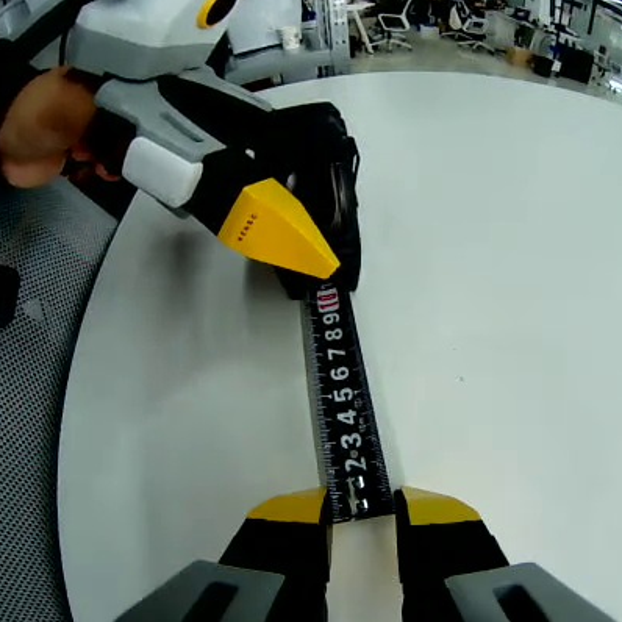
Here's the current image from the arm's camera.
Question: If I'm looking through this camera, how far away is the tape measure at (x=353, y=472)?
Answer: approximately 5 in

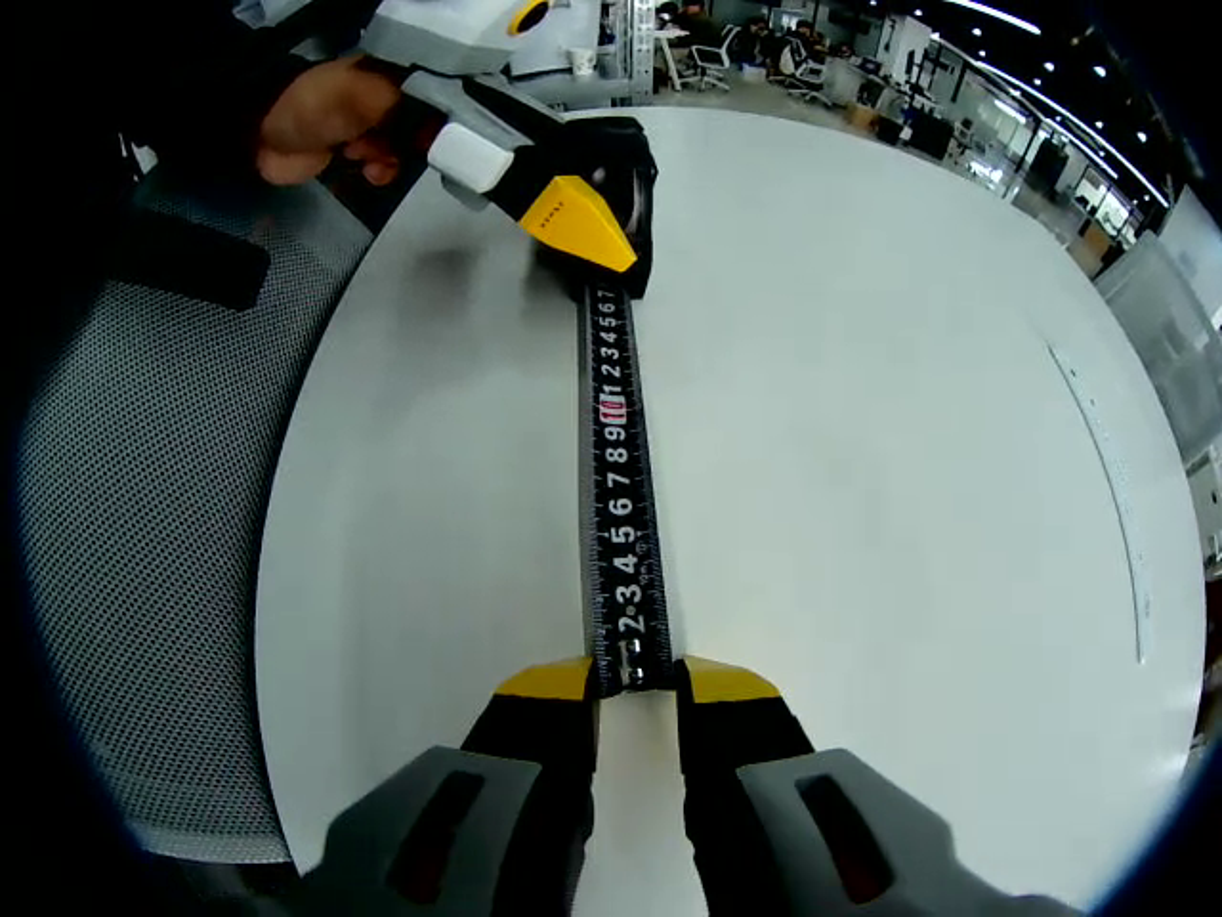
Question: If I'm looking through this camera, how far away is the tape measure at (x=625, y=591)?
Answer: approximately 5 in

